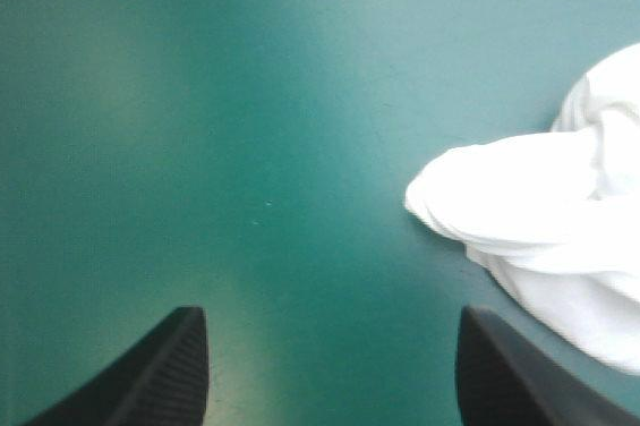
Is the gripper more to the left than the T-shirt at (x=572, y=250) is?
yep
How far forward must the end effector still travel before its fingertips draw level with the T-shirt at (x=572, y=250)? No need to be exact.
About 6 inches along the axis.
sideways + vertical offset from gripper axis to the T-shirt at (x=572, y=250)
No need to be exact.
It's 5 inches to the right and 2 inches down.
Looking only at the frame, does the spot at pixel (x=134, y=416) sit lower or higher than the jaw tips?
In the frame, the spot at pixel (x=134, y=416) appears lower than the jaw tips.
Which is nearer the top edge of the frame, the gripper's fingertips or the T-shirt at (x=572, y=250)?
The T-shirt at (x=572, y=250) is nearer the top of the frame than the gripper's fingertips.
